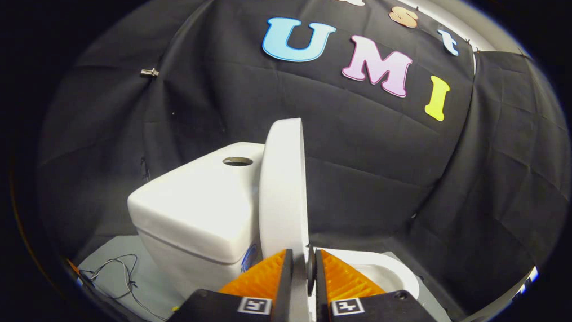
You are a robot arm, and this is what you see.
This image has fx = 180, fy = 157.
Next: depth of the point at [425, 208] minus depth of the point at [177, 76].
Answer:
The point at [425, 208] is farther from the camera than the point at [177, 76] by 20.2 centimetres.
Next: depth of the point at [296, 54] minus depth of the point at [278, 244].
Answer:
The point at [296, 54] is farther from the camera than the point at [278, 244] by 60.0 centimetres.
Next: depth of the point at [416, 212] minus depth of the point at [249, 131].
Answer:
The point at [416, 212] is farther from the camera than the point at [249, 131] by 15.9 centimetres.
Give me the depth of the point at [404, 101].
Answer:
Along the camera's viewing axis, the point at [404, 101] is 76.6 centimetres out.
